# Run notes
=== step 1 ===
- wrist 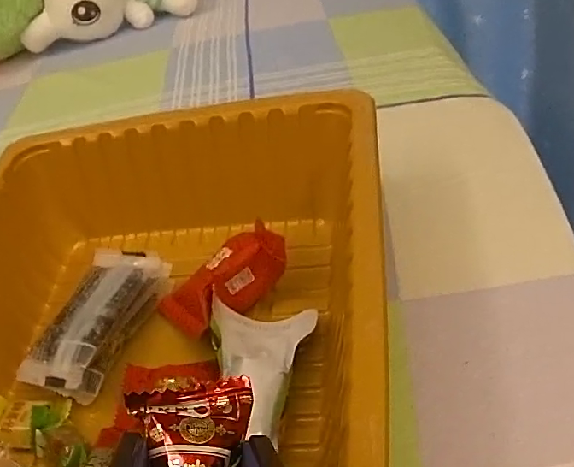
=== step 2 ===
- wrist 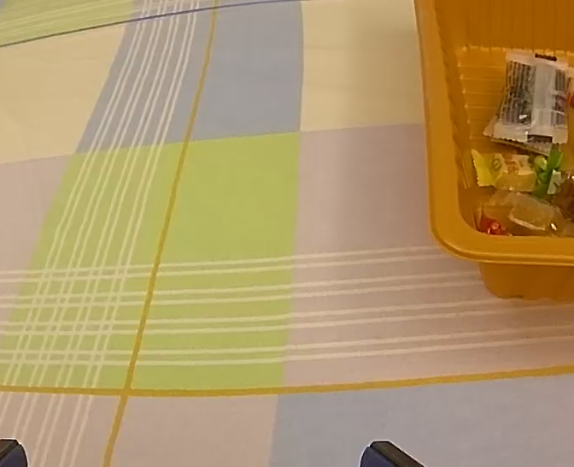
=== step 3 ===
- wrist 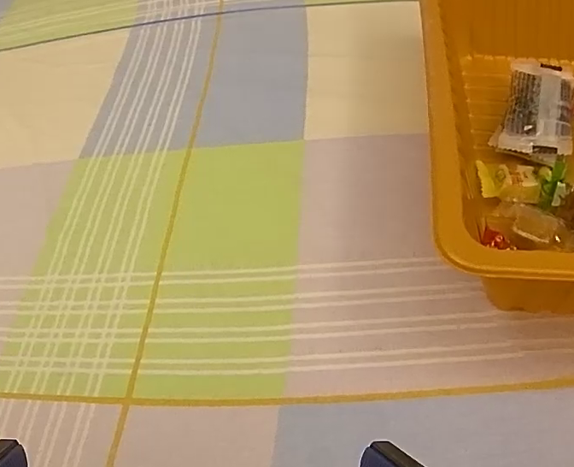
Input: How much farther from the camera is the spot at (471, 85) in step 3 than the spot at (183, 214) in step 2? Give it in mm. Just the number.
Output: 55
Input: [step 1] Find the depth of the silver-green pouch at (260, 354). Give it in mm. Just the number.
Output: 258
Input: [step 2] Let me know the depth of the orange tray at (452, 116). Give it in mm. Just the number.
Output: 301
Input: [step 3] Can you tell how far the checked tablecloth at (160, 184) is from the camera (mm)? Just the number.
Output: 379
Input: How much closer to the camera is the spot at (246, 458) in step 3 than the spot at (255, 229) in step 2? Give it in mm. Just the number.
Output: 84
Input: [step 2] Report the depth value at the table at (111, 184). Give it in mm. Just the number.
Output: 379
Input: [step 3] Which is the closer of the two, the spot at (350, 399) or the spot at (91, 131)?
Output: spot at (350, 399)
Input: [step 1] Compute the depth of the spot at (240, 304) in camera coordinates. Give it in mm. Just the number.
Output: 296
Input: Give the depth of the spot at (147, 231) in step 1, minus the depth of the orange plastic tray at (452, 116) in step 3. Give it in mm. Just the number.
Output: 79
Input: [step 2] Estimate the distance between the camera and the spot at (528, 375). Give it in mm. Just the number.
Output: 265
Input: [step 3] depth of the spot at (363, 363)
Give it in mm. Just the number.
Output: 283
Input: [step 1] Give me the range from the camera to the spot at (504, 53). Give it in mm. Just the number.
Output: 939
